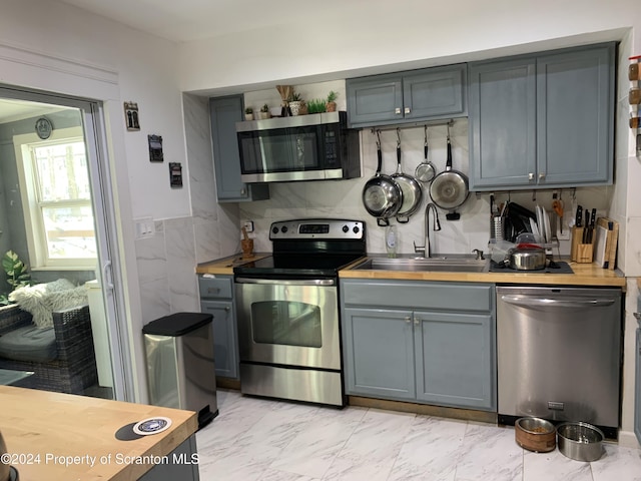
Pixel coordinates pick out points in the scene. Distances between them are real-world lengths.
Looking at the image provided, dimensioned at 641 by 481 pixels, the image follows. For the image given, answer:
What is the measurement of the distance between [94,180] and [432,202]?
215 centimetres

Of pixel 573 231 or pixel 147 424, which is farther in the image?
pixel 573 231

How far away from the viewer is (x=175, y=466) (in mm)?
1178

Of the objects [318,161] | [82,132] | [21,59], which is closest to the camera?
[21,59]

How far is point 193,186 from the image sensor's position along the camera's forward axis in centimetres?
348

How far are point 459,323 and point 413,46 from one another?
5.34 ft

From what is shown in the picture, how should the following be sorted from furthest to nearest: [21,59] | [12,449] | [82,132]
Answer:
[82,132] → [21,59] → [12,449]

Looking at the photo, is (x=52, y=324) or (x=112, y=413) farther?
(x=52, y=324)

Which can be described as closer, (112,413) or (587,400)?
(112,413)

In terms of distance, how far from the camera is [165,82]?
10.6 ft

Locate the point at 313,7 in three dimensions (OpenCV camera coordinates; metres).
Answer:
(-0.04, -1.37, 2.82)

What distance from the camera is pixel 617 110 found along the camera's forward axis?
2.61m

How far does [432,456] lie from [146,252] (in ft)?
6.77

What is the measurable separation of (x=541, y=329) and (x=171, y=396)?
2.17m

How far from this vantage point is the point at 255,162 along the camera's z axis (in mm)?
3402

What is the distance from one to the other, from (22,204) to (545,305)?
2.80 meters

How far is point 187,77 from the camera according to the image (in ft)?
11.0

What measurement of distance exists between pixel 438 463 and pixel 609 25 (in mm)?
2382

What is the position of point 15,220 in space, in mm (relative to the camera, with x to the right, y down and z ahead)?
(-1550, -99, 2432)

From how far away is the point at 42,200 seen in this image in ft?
8.46

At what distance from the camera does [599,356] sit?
8.21ft

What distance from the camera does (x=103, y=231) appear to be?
280 cm

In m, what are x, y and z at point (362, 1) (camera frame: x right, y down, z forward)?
(0.24, -1.39, 2.79)
